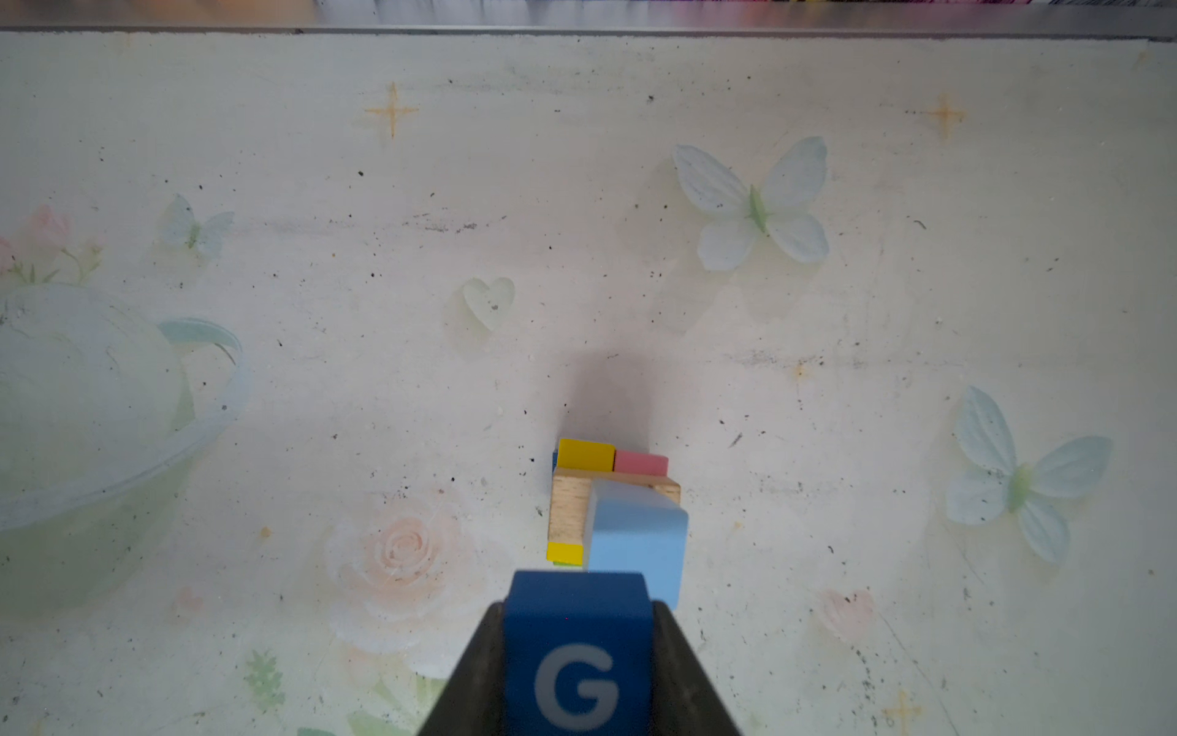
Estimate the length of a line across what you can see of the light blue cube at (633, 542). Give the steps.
Physical span ≈ 3.2 cm
Edge pixels: (584, 534), (684, 552)
Span in the image = √((684 − 584)² + (552 − 534)²) = 102 px
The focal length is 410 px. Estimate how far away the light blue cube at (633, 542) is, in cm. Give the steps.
Distance = focal length × physical span / span in the image = 410 × 3.2 / 102 = 12.9 cm
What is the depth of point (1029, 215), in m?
0.28
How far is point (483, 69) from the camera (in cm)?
27.9
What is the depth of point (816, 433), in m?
0.27
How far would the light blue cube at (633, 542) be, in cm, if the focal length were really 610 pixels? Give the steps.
Distance = focal length × physical span / span in the image = 610 × 3.2 / 102 = 19.1 cm
